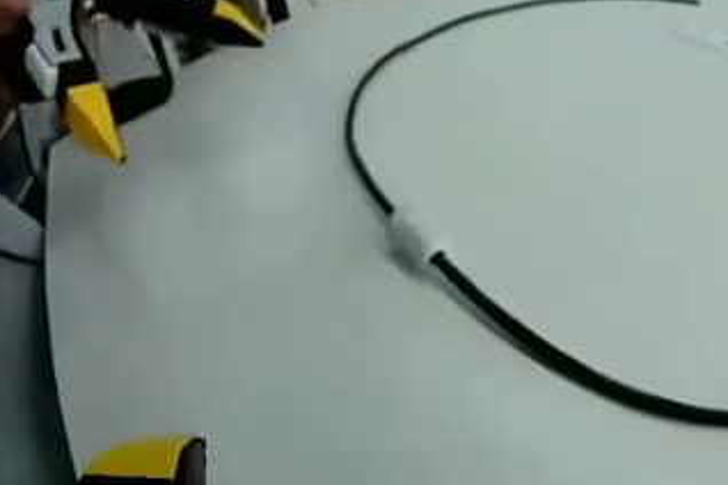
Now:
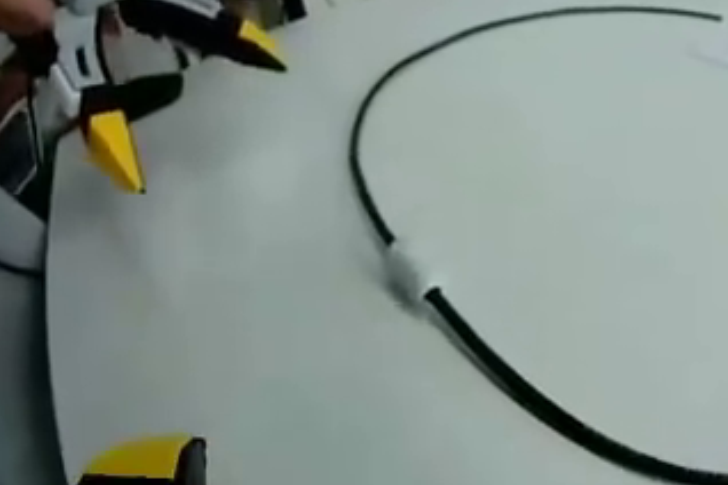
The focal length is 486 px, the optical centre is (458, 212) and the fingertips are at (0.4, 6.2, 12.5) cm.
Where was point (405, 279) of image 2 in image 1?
[409, 245]
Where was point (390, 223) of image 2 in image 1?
[390, 195]
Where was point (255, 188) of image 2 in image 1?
[249, 180]
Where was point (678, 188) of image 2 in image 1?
[667, 156]
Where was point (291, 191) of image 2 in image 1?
[287, 178]
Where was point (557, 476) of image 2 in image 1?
[565, 448]
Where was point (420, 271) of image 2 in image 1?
[423, 236]
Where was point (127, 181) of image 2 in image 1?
[106, 149]
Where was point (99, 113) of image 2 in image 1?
[76, 85]
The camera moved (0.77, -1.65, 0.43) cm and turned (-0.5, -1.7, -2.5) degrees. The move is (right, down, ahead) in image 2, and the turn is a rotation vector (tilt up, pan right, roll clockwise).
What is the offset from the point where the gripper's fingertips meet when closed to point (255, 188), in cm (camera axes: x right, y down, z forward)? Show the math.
In image 1: (249, 180)
Lens distortion: too large to triangulate
Estimated depth ~ 31.3 cm
Right of the camera ~ -13.9 cm
Down from the camera ~ -1.7 cm
Offset = (right, down, depth) - fingertips = (-13.9, -1.7, 31.3) - (0.4, 6.2, 12.5) = (-14.3, -7.9, 18.8) cm
Between the fingers? no
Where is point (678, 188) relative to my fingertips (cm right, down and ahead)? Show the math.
In image 1: (667, 156)
Lens distortion: too large to triangulate
Estimated depth ~ 27.5 cm
Right of the camera ~ 13.4 cm
Down from the camera ~ -1.5 cm
Offset = (right, down, depth) - fingertips = (13.4, -1.5, 27.5) - (0.4, 6.2, 12.5) = (13.0, -7.7, 15.0) cm
Between the fingers? no
